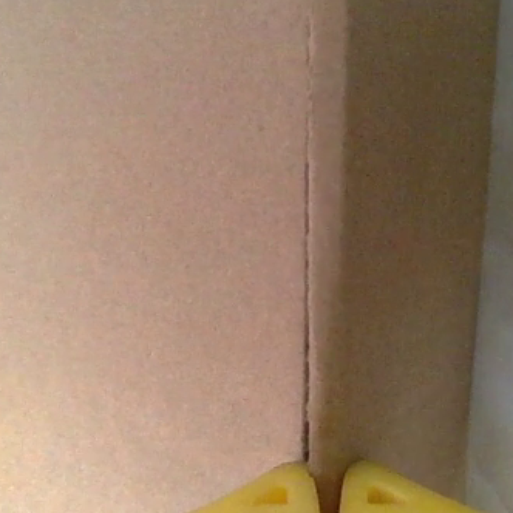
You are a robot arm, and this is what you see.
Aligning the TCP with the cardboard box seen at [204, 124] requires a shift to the left.
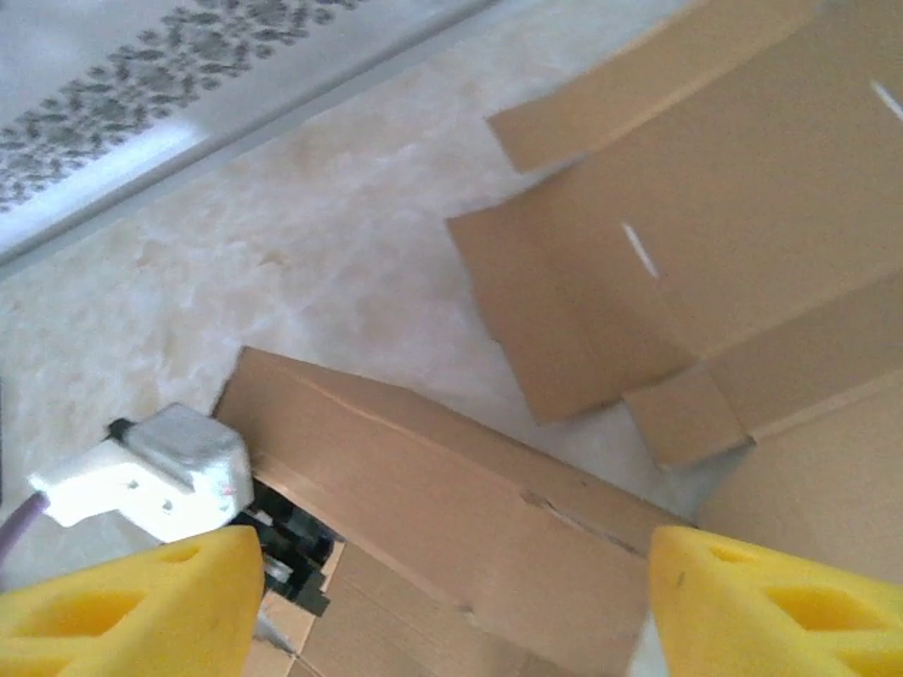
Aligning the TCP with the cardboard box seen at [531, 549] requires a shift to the right.
